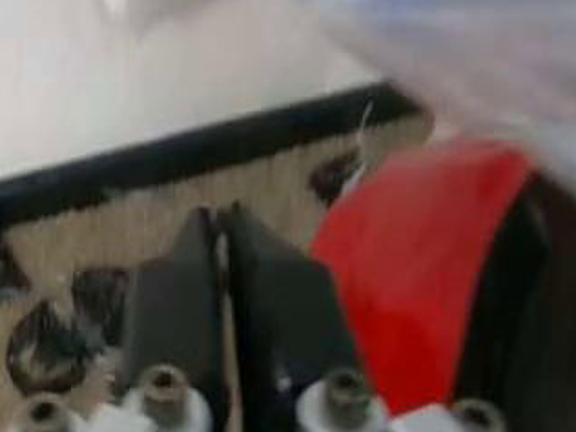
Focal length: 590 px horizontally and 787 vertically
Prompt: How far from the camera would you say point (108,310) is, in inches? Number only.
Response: 19.0

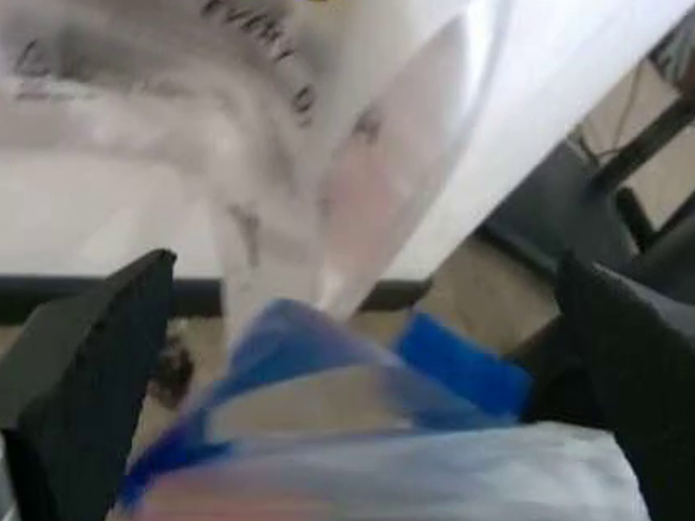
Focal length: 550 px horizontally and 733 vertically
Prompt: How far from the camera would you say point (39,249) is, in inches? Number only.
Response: 16.6

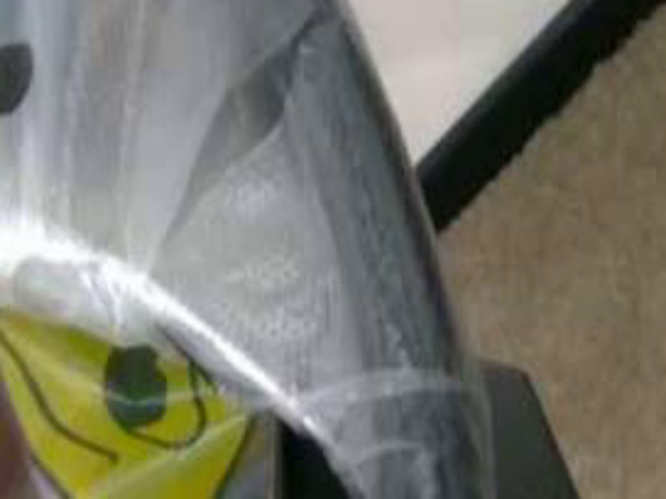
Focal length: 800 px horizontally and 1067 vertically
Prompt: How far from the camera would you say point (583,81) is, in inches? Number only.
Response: 21.7

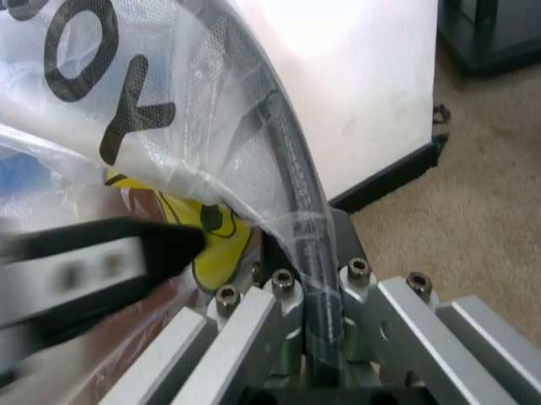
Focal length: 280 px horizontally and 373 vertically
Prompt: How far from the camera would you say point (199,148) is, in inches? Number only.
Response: 3.5

